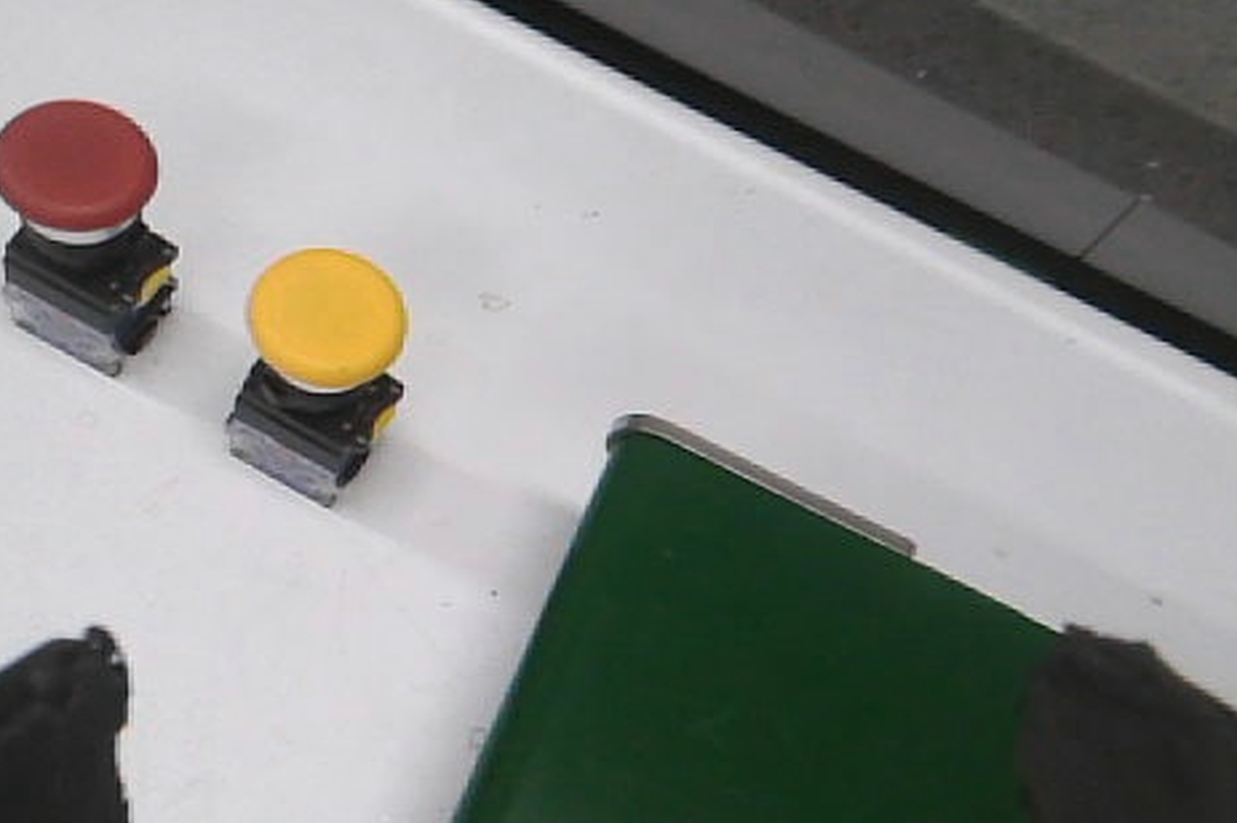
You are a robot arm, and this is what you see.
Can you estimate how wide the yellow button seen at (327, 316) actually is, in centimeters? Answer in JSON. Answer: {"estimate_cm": 3.6}
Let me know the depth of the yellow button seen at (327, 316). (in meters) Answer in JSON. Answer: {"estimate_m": 0.315}
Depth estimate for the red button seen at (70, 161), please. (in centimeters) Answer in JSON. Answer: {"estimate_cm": 31.8}
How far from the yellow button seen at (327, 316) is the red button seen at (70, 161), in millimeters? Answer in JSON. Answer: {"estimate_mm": 72}
